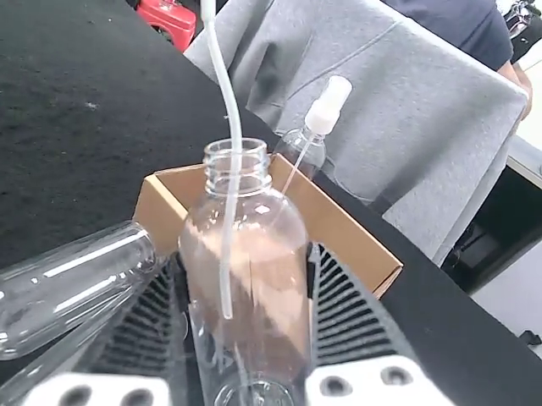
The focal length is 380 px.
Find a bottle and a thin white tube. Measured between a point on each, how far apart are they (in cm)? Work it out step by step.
Bottle: at (252, 353), depth ≈ 11.9 cm
Thin white tube: at (224, 264), depth ≈ 11.1 cm
Offset in the image plane ≈ 3.0 cm
Depth offset = 11.9 − 11.1 = 0.8 cm
Distance = √(offset in the image plane² + depth offset²) = √(3.0² + 0.8²) = 3.1 cm
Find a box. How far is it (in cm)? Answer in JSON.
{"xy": [347, 238], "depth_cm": 32.9}
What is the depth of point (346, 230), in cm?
32.7
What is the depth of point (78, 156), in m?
0.315
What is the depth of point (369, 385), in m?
0.075
